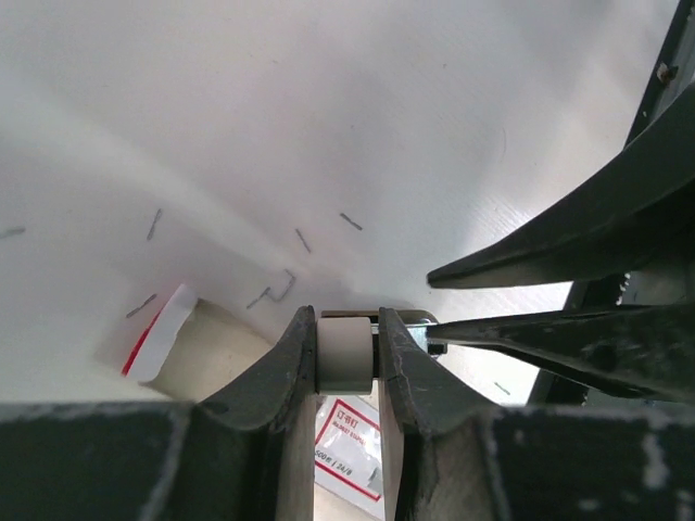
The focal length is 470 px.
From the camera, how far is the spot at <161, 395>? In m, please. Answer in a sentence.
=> From where the picture was taken, the spot at <161, 395> is about 0.173 m away.
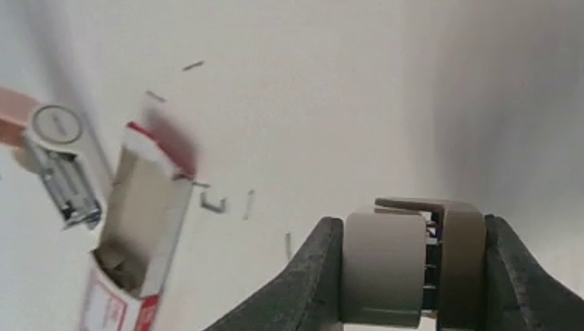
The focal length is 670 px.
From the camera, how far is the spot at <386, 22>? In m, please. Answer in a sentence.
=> From where the picture was taken, the spot at <386, 22> is about 0.197 m away.
